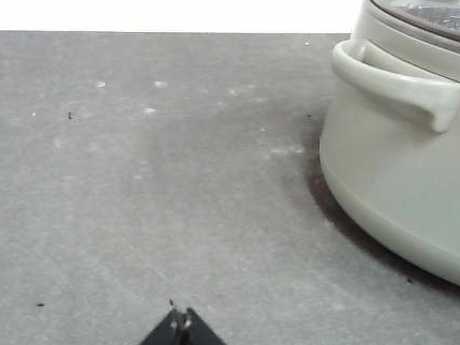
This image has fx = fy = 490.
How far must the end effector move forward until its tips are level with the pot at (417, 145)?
0.137 m in the pointing direction.

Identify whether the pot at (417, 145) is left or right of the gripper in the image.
Going by the photo, right.

